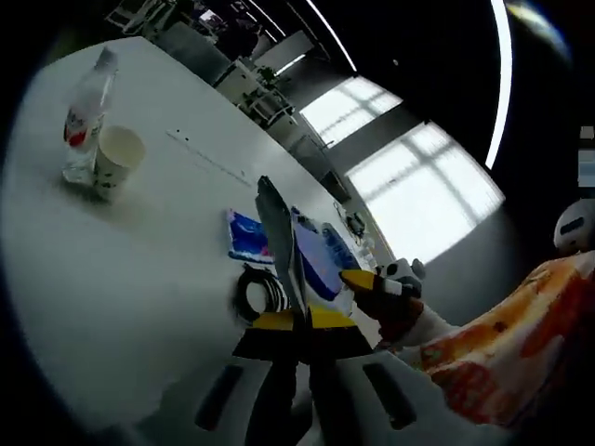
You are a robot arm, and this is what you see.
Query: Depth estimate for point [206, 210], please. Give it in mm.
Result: 339 millimetres
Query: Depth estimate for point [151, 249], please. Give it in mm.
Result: 199 millimetres
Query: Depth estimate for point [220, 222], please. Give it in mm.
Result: 358 millimetres
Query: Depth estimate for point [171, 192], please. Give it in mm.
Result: 279 millimetres
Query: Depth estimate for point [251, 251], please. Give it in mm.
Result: 381 millimetres
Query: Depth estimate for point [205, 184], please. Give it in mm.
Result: 375 millimetres
